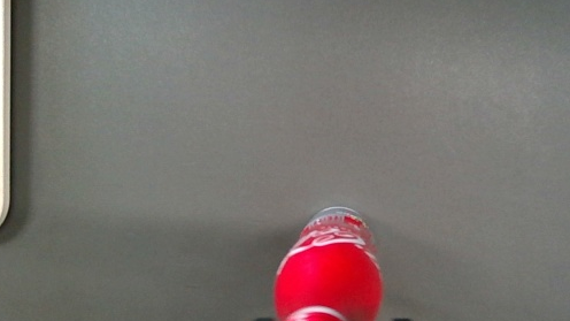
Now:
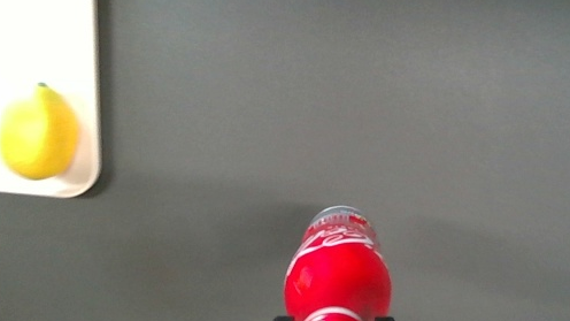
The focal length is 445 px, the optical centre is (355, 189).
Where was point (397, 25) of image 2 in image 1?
[403, 19]
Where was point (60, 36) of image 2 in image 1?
out of view
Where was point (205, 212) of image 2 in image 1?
[148, 265]
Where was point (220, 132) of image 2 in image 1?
[170, 158]
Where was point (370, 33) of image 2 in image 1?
[369, 29]
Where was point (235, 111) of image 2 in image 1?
[190, 129]
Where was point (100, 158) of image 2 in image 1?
[8, 193]
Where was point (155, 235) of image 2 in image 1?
[80, 297]
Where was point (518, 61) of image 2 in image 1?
[562, 64]
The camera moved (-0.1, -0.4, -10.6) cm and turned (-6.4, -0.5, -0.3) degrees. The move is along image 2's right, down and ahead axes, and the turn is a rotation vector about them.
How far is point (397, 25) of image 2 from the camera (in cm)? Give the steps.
Match in image 1: (403, 19)
Lens distortion: small
Without the rotation = (403, 19) rotated by (6.4, 0.5, 0.3) degrees = (411, -41)
Shift in y = -41 - 25 = -66 px
Pixels from centre = -41 - 189 = -230 px
Depth = (focal length × move down - pixels from centre × move ahead) / shift = (445 × (-0.4) - (-230) × (-10.6)) / (-66) = (-178 - 2438) / (-66) = -2616 / (-66) = 39.6 cm
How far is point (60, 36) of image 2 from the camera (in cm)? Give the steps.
Match in image 1: out of view, so can't triangulate
Depth ≈ 39.6 cm
